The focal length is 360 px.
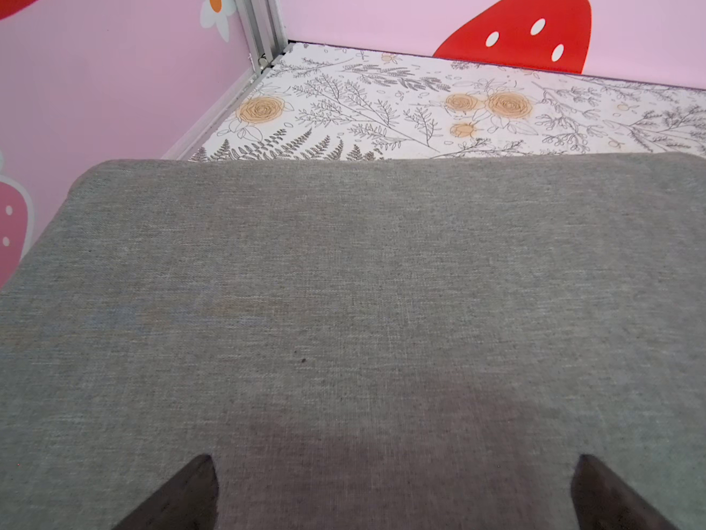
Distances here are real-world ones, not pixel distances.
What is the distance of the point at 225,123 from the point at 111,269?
18.6 cm

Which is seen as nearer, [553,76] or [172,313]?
[172,313]

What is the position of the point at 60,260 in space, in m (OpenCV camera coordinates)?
(-0.140, -0.003, 0.195)

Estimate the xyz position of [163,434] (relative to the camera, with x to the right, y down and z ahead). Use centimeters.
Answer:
(-6.4, 5.4, 13.4)

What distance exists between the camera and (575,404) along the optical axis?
119 mm

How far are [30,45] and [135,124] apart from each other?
0.251 feet

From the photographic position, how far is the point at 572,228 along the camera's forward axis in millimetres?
164

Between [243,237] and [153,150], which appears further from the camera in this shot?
[153,150]

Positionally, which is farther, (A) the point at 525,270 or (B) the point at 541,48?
(B) the point at 541,48

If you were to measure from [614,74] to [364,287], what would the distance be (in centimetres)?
36.4

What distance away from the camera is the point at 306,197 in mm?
199

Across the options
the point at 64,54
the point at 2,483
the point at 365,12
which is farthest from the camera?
the point at 365,12

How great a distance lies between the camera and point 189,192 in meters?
0.213

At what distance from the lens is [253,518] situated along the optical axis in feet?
0.379

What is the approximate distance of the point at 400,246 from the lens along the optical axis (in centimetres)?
17.0

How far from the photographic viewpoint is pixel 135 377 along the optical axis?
148mm

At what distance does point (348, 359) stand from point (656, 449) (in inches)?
4.34

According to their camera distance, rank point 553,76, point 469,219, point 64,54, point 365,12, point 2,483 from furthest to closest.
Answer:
point 365,12
point 553,76
point 64,54
point 469,219
point 2,483

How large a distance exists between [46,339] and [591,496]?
0.200 m

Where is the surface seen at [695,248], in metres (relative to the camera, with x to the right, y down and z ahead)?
(0.163, -0.007, 0.151)

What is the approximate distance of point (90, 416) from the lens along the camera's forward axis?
0.142 metres

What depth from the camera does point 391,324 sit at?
0.483 ft

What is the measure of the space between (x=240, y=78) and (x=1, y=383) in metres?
0.363
